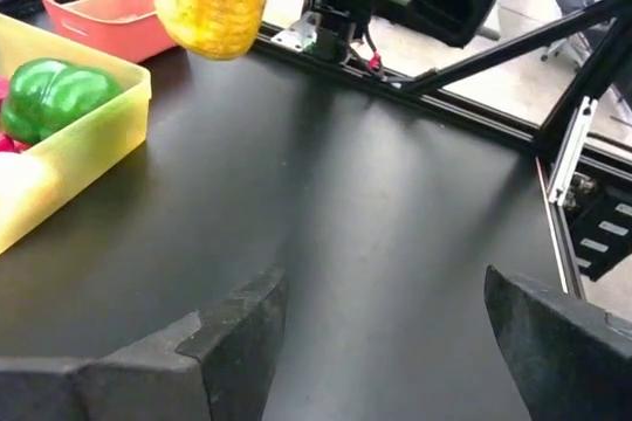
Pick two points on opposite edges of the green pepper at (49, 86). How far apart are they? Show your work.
True size: about 5.7 cm
Edge pixels: (34, 61), (71, 122)
Apparent size = sqrt((71 - 34)^2 + (122 - 61)^2) = 71 px
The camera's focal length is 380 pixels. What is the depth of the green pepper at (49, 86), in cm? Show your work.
Distance from the camera = focal length * true size / apparent size = 380 * 5.7 / 71 = 30.5 cm
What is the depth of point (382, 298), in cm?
32.1
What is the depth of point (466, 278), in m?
0.363
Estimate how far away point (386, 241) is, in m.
0.369
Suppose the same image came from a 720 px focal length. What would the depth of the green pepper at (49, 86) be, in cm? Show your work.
Distance from the camera = focal length * true size / apparent size = 720 * 5.7 / 71 = 57.8 cm
